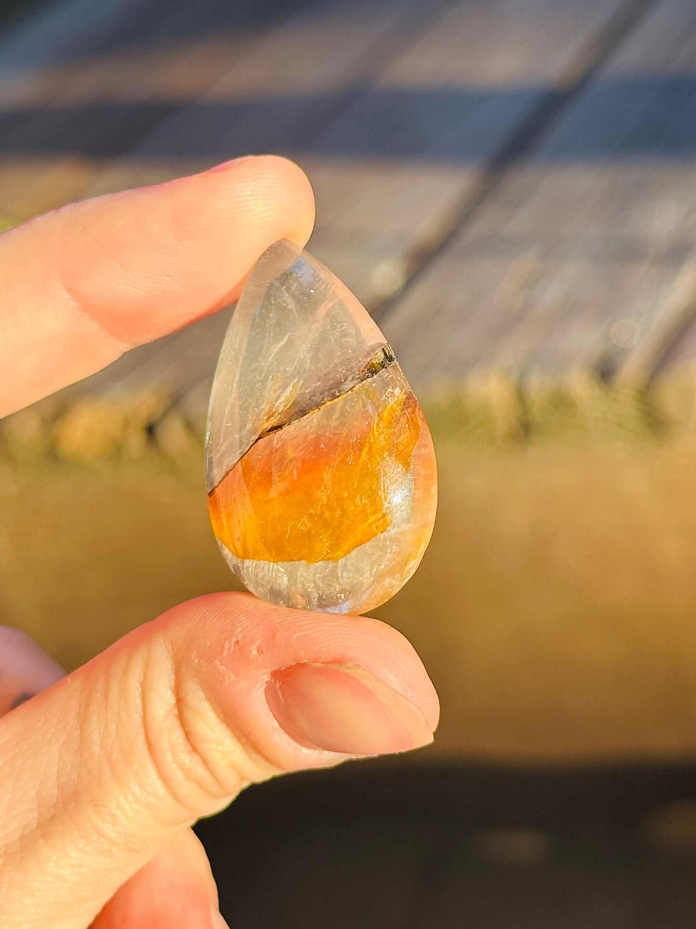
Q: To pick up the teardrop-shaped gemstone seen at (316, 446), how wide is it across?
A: It's about 1.9 cm across.
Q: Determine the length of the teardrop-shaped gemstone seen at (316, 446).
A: 3.3 cm end to end.
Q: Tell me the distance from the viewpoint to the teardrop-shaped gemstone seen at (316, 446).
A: Its depth is about 13.2 cm.
